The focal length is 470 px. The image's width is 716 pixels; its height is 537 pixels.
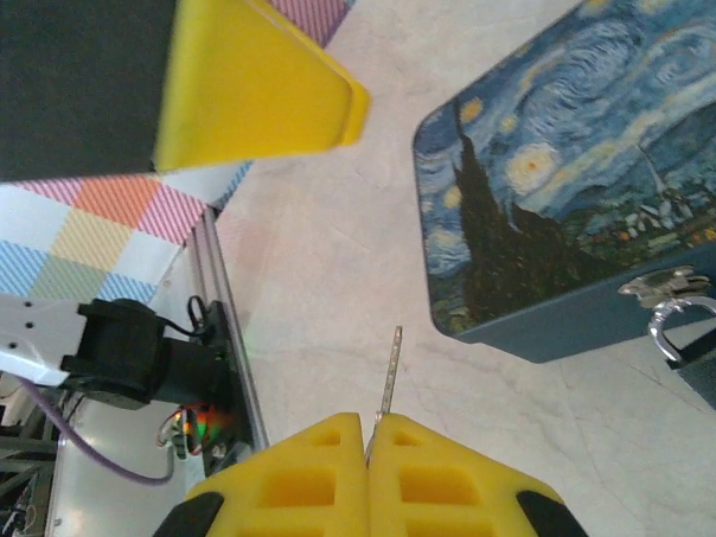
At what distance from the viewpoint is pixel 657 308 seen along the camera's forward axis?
167 millimetres

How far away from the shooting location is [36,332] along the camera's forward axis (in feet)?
1.206

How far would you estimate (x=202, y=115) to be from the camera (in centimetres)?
8.1

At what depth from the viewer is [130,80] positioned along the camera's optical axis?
7.8cm

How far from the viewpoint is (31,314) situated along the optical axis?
1.219 feet

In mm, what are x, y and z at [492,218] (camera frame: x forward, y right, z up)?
(199, 58, 21)

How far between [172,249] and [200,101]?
718 mm

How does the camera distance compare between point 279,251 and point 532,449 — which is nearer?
point 532,449

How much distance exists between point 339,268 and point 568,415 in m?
0.227

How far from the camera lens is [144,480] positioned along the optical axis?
41.3cm

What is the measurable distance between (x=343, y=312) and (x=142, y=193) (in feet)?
1.468

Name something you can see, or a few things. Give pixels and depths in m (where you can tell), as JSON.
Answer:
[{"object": "tin", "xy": [580, 158], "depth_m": 0.176}, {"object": "key", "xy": [390, 377]}]

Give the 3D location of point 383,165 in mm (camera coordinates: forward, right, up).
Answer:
(405, 22, 90)

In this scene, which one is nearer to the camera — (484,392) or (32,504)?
(484,392)

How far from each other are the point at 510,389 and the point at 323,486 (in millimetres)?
200

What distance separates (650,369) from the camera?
0.203 m

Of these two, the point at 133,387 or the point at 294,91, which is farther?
the point at 133,387

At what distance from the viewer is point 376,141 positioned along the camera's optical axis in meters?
0.426
